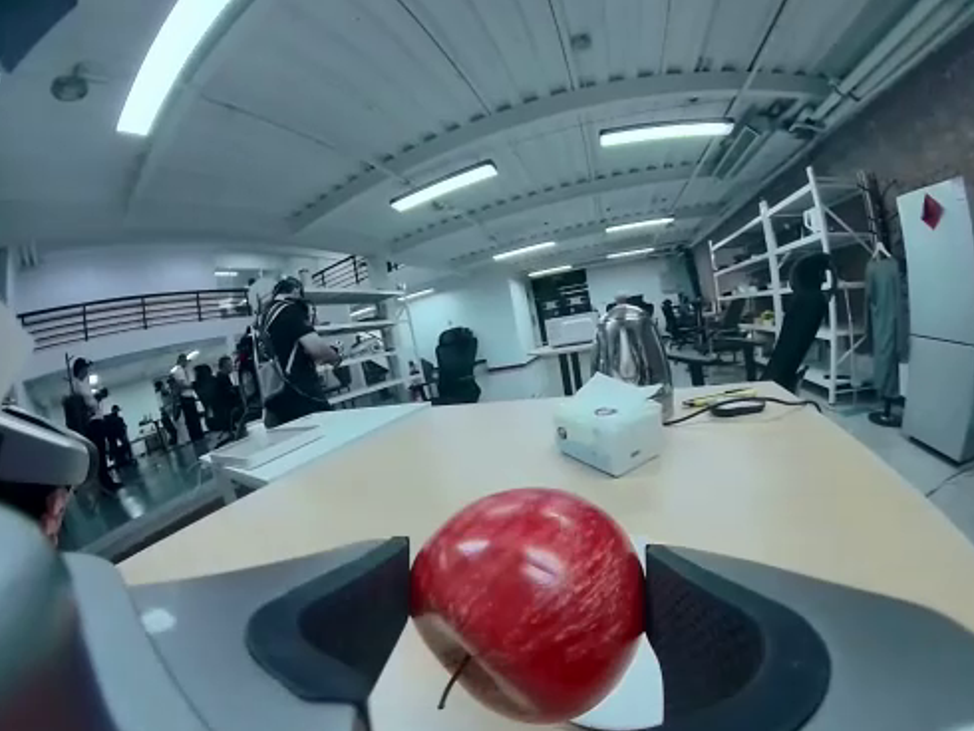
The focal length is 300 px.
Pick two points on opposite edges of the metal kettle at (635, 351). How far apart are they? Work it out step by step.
Real size ≈ 16.2 cm
Edges: (597, 326), (671, 376)
Apparent size = √((671 - 597)² + (376 - 326)²) = 89 px
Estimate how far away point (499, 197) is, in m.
3.737
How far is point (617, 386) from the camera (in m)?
0.431
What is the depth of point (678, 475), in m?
0.331
